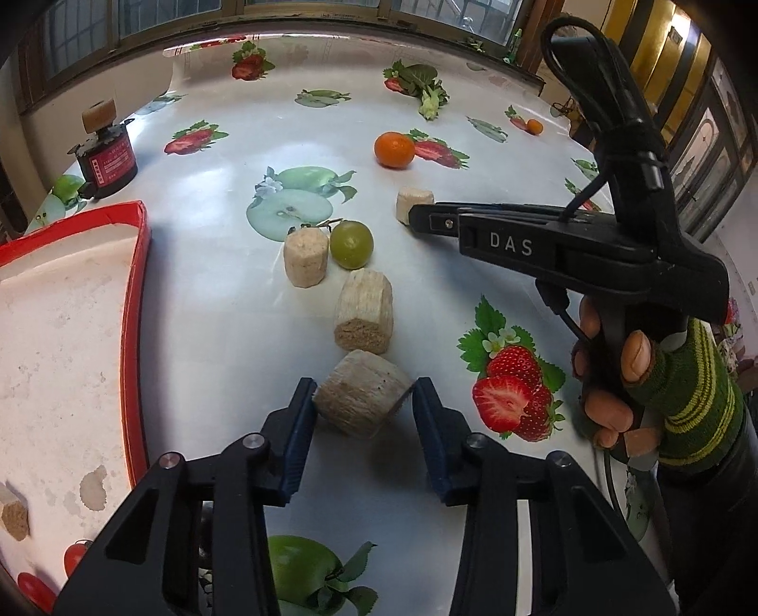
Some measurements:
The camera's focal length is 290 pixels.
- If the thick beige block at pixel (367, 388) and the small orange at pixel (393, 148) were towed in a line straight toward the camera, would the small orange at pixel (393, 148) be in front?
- No
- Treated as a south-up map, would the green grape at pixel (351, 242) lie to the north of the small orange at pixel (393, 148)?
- Yes
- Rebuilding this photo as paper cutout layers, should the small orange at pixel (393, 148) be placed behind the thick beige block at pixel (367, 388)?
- Yes
